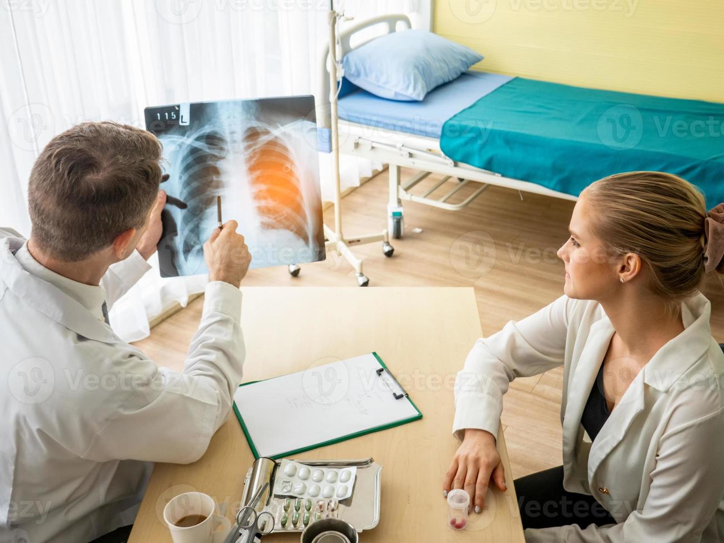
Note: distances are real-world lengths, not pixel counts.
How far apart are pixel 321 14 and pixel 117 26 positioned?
1.27 m

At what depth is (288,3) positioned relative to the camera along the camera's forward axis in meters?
3.27

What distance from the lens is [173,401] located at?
1.15m

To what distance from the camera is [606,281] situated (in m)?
1.27

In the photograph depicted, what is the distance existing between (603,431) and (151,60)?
7.09 feet

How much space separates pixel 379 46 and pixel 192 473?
2.82 meters

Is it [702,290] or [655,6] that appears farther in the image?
[655,6]

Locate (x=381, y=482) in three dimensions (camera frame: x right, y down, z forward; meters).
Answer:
(0.03, 0.36, 1.16)

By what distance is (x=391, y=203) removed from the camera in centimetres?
352

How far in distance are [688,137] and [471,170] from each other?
3.14 feet

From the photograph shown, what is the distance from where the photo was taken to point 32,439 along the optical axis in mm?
1083

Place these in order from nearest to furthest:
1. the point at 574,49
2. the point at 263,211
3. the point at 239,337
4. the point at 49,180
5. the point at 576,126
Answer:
the point at 49,180, the point at 239,337, the point at 263,211, the point at 576,126, the point at 574,49

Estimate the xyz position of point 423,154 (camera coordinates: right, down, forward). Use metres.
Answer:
(0.29, -0.55, 3.26)

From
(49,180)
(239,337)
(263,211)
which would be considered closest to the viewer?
(49,180)

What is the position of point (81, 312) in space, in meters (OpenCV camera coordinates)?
(-0.46, 0.07, 1.12)

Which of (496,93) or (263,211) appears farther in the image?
(496,93)

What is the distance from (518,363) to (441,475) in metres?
0.39

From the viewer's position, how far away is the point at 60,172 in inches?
44.0

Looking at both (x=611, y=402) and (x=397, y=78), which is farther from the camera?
(x=397, y=78)

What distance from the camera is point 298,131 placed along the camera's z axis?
1.91 metres

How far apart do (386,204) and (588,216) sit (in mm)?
2748

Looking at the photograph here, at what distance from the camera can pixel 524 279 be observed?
3.23m

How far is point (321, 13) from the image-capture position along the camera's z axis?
346cm
